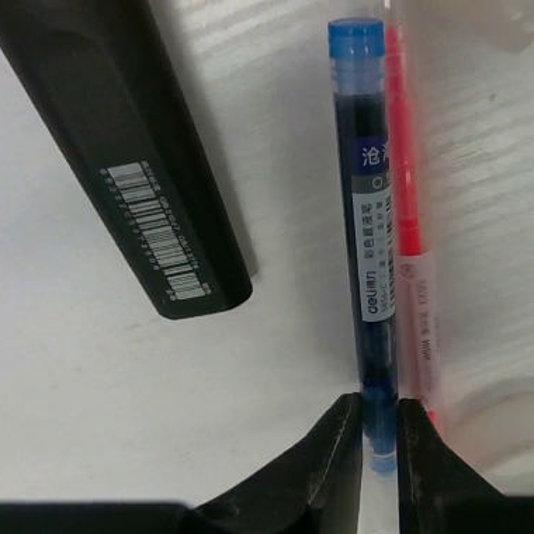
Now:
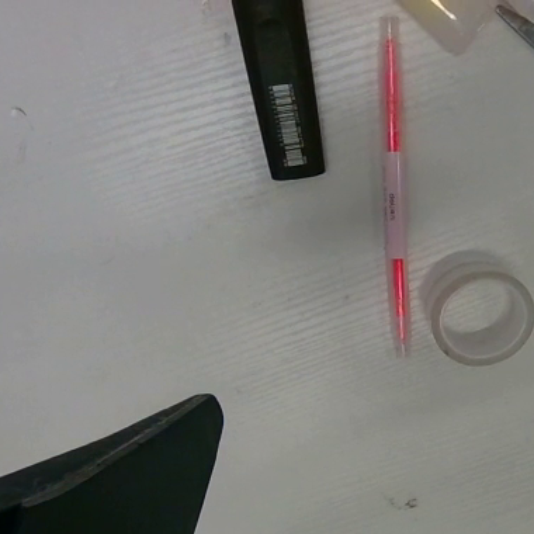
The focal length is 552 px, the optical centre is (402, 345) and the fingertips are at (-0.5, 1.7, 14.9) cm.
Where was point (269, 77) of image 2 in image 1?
[93, 148]
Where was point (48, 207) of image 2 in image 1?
out of view
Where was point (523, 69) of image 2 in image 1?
out of view
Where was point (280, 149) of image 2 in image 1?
[156, 274]
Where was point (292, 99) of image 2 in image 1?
[156, 189]
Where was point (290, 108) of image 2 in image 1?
[155, 207]
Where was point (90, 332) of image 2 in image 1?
out of view
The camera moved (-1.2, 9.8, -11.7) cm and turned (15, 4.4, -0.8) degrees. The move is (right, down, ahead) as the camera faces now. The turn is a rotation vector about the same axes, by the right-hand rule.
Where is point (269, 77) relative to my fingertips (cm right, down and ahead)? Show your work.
In image 1: (93, 148)
Lens distortion: small
Corrected for the turn = (93, 148) rotated by (-15, -4.4, 0.8) degrees = (57, 291)
Shift in y = 291 − 77 = 214 px
Pixels from centre = 291 − 345 = -54 px
Depth = (focal length × move down − pixels from centre × move ahead) ÷ shift = (552 × 9.8 − (-54) × (-11.7)) ÷ 214 = (5409.6 − 631.8) ÷ 214 = 4777.8 ÷ 214 = 22.3 cm
Right of the camera = (x − centre x) × depth ÷ focal length = (269 − 402) × 22.3 ÷ 552 = -5.4 cm
Down from the camera = (y − centre y) × depth ÷ focal length = (77 − 345) × 22.3 ÷ 552 = -10.8 cm
From the fingertips = (right, down, depth) − fingertips = (-5.4, -10.8, 22.3) − (-0.5, 1.7, 14.9) = (-4.9, -12.5, 7.4) cm
Between the fingers? no
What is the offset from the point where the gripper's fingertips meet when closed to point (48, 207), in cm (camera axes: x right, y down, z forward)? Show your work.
In image 1: out of view, so can't triangulate
Depth ≈ 24.1 cm
Right of the camera ≈ -15.7 cm
Down from the camera ≈ -6.1 cm
From the fingertips = (right, down, depth) − fingertips = (-15.7, -6.1, 24.1) − (-0.5, 1.7, 14.9) = (-15.2, -7.8, 9.2) cm
Between the fingers? no
